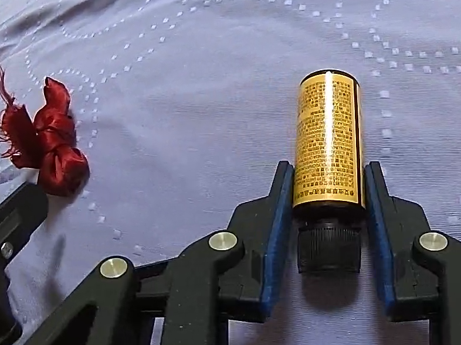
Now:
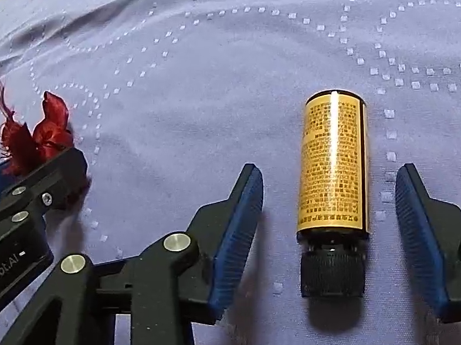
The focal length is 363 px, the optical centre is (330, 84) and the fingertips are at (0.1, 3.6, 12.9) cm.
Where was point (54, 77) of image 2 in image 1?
[50, 64]
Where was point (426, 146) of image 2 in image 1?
[420, 124]
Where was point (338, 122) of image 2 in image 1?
[332, 100]
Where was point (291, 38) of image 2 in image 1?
[288, 24]
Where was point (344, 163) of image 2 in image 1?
[340, 139]
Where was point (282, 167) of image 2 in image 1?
[282, 145]
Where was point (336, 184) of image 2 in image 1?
[332, 159]
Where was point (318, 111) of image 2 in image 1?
[313, 90]
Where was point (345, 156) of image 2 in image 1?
[340, 132]
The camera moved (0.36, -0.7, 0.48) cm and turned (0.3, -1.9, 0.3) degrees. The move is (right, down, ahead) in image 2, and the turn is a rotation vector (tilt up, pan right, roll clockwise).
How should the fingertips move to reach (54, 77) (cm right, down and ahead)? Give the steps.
In image 1: (50, 64)
Lens distortion: too large to triangulate
Depth by eye: about 19.9 cm
Right of the camera: about -19.3 cm
Down from the camera: about -0.5 cm
From the fingertips = (right, down, depth) - fingertips = (-19.3, -0.5, 19.9) - (0.1, 3.6, 12.9) = (-19.4, -4.1, 7.0) cm
Would the fingertips close on that exact spot? no
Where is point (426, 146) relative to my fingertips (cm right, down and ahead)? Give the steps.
In image 1: (420, 124)
Lens distortion: small
Corrected for the turn = (420, 124) rotated by (-0.3, 1.9, -0.3) degrees = (433, 126)
Disparity in y = 126 - 146 = -20 px
Pixels from centre = 126 - 84 = 42 px
Depth = (focal length * move down - pixels from centre * move ahead) / disparity = (363 * (-0.7) - 42 * 0.48) / (-20) = (-254.1 - 20.16) / (-20) = -274.26 / (-20) = 13.7 cm
Right of the camera = (x - centre x) * depth / focal length = (426 - 330) * 13.7 / 363 = 3.6 cm
Down from the camera = (y - centre y) * depth / focal length = (146 - 84) * 13.7 / 363 = 2.3 cm
From the fingertips = (right, down, depth) - fingertips = (3.6, 2.3, 13.7) - (0.1, 3.6, 12.9) = (3.5, -1.3, 0.8) cm
Would the fingertips close on that exact spot? maybe
